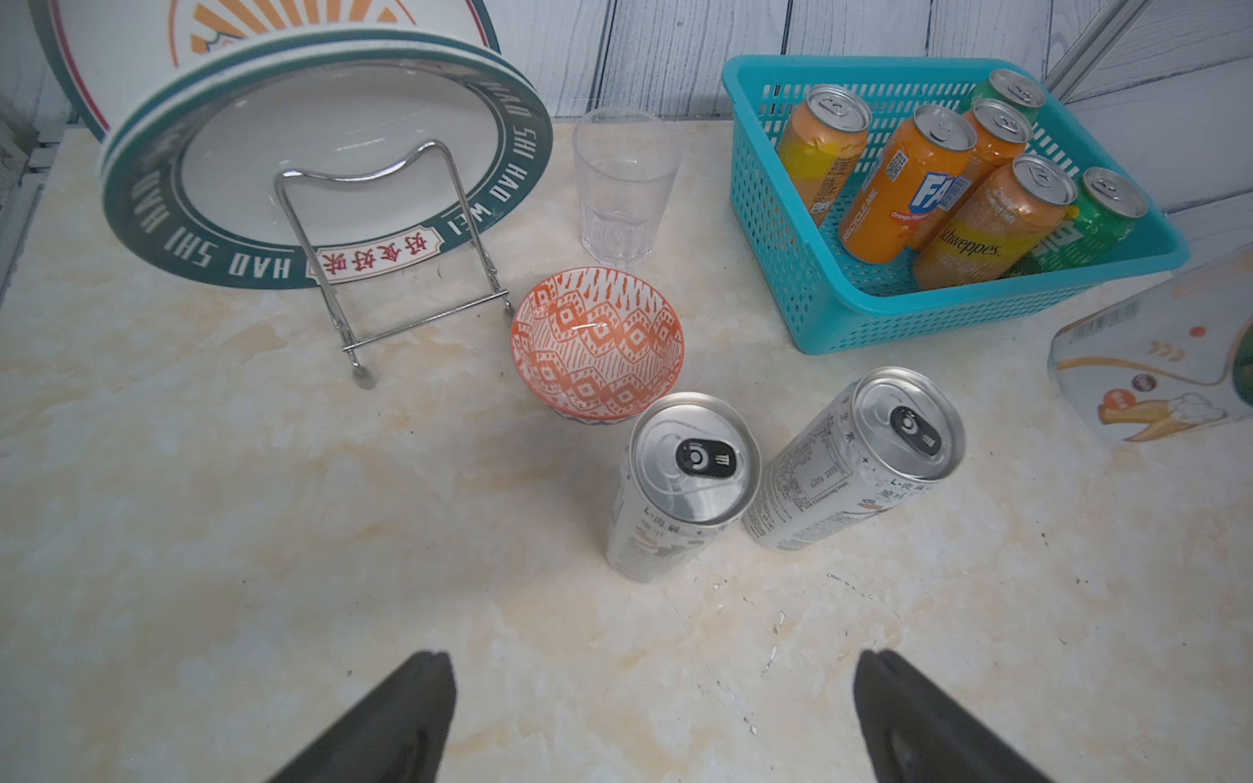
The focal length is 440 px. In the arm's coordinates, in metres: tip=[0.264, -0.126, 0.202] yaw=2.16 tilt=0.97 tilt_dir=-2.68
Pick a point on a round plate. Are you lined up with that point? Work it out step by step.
Round plate: pixel (328, 102)
Where the gripper would land if lowered vertically: (589, 663)
Offset right in the picture ≈ -0.129 m
Offset up in the picture ≈ 0.194 m
Picture right, in the arm's axes = (cos(yaw), sin(yaw)) = (cos(2.16), sin(2.16)) = (-0.556, 0.831)
Picture up, in the arm's axes = (-sin(yaw), cos(yaw)) = (-0.831, -0.556)
Move = offset right × picture right + offset up × picture up = -0.129 × (-0.556, 0.831) + 0.194 × (-0.831, -0.556) = (-0.089, -0.215) m
New position = tip + move = (0.264, -0.126) + (-0.089, -0.215) = (0.175, -0.341) m
Length of the move = √((-0.089)² + (-0.215)²) = 0.233 m
Lined up (within 0.02 m)? 0.233 ≥ 0.02, so no
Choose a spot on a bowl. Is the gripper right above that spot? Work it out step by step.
Bowl: pixel (598, 333)
Where the gripper would land if lowered vertically: (589, 663)
Offset right in the picture ≈ -0.004 m
Offset up in the picture ≈ 0.210 m
Picture right, in the arm's axes = (cos(yaw), sin(yaw)) = (cos(2.16), sin(2.16)) = (-0.556, 0.831)
Picture up, in the arm's axes = (-sin(yaw), cos(yaw)) = (-0.831, -0.556)
Move = offset right × picture right + offset up × picture up = -0.004 × (-0.556, 0.831) + 0.210 × (-0.831, -0.556) = (-0.172, -0.120) m
New position = tip + move = (0.264, -0.126) + (-0.172, -0.120) = (0.092, -0.246) m
Length of the move = √((-0.172)² + (-0.120)²) = 0.210 m
Lined up (within 0.02 m)? 0.210 ≥ 0.02, so no
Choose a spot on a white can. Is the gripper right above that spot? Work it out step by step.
White can: pixel (881, 447)
Where the gripper would land if lowered vertically: (589, 663)
Offset right in the picture ≈ 0.112 m
Offset up in the picture ≈ 0.076 m
Picture right, in the arm's axes = (cos(yaw), sin(yaw)) = (cos(2.16), sin(2.16)) = (-0.556, 0.831)
Picture up, in the arm's axes = (-sin(yaw), cos(yaw)) = (-0.831, -0.556)
Move = offset right × picture right + offset up × picture up = 0.112 × (-0.556, 0.831) + 0.076 × (-0.831, -0.556) = (-0.125, 0.051) m
New position = tip + move = (0.264, -0.126) + (-0.125, 0.051) = (0.139, -0.075) m
Length of the move = √((-0.125)² + 0.051²) = 0.135 m
Lined up (within 0.02 m)? 0.135 ≥ 0.02, so no
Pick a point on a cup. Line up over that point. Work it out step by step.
Cup: pixel (620, 191)
Where the gripper would land if lowered vertically: (589, 663)
Offset right in the picture ≈ 0.004 m
Offset up in the picture ≈ 0.281 m
Picture right, in the arm's axes = (cos(yaw), sin(yaw)) = (cos(2.16), sin(2.16)) = (-0.556, 0.831)
Picture up, in the arm's axes = (-sin(yaw), cos(yaw)) = (-0.831, -0.556)
Move = offset right × picture right + offset up × picture up = 0.004 × (-0.556, 0.831) + 0.281 × (-0.831, -0.556) = (-0.236, -0.153) m
New position = tip + move = (0.264, -0.126) + (-0.236, -0.153) = (0.028, -0.279) m
Length of the move = √((-0.236)² + (-0.153)²) = 0.281 m
Lined up before moving (within 0.02 m)? 0.281 ≥ 0.02, so no
